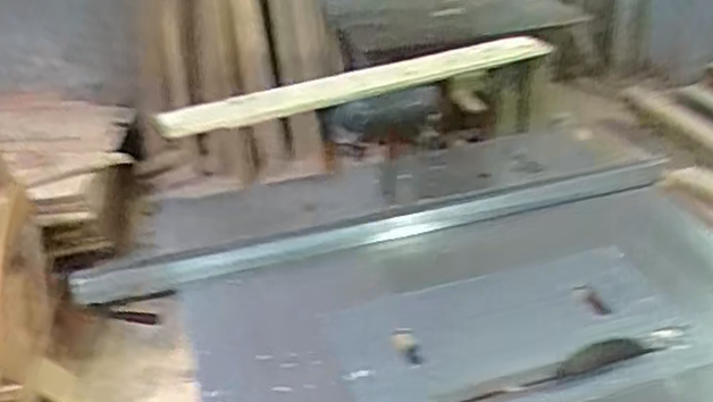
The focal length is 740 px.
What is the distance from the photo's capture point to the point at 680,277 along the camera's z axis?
48.26 inches

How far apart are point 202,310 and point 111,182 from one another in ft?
4.53

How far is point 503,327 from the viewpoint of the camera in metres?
1.01

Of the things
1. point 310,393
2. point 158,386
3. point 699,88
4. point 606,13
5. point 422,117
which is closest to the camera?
point 310,393

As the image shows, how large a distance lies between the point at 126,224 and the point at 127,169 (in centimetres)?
18.7

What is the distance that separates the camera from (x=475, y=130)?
5.884 feet

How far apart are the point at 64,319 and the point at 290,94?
3.272 feet

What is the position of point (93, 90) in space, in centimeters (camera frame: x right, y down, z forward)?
(-94.7, -39.9, 265.1)

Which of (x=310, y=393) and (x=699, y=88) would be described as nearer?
(x=310, y=393)

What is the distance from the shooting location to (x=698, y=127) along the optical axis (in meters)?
2.23

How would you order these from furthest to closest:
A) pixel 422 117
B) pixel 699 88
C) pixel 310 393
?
pixel 699 88
pixel 422 117
pixel 310 393

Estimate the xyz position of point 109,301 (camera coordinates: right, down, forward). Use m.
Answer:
(-0.371, 0.151, 1.105)

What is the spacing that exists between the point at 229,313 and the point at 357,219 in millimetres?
244

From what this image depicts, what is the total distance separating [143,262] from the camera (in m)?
1.11

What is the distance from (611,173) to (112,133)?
5.998 feet

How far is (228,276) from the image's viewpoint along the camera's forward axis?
3.720 feet

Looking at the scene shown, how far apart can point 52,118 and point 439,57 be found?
1481mm

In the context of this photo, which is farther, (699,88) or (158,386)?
(699,88)

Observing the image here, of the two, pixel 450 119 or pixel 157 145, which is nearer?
pixel 450 119

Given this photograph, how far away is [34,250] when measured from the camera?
6.445 ft

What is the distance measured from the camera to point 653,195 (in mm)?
1186

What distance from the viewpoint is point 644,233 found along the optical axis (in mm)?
1208

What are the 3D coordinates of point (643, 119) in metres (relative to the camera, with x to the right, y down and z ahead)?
(0.893, -0.253, 2.291)
